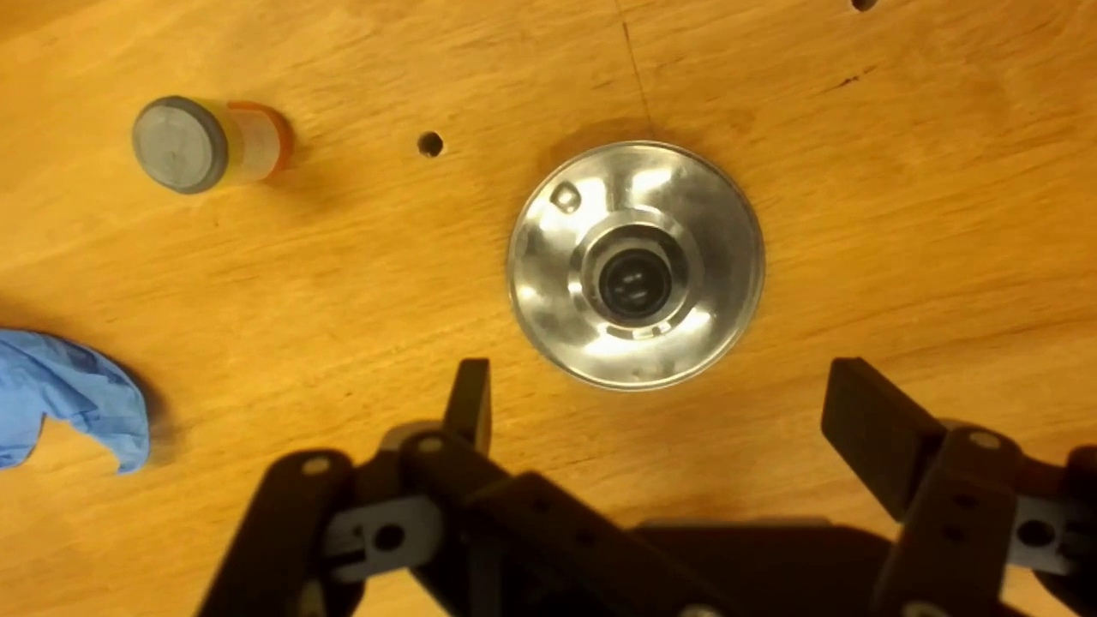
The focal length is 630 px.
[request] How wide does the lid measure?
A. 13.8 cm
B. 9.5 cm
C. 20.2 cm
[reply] B
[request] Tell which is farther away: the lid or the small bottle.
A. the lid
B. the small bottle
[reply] A
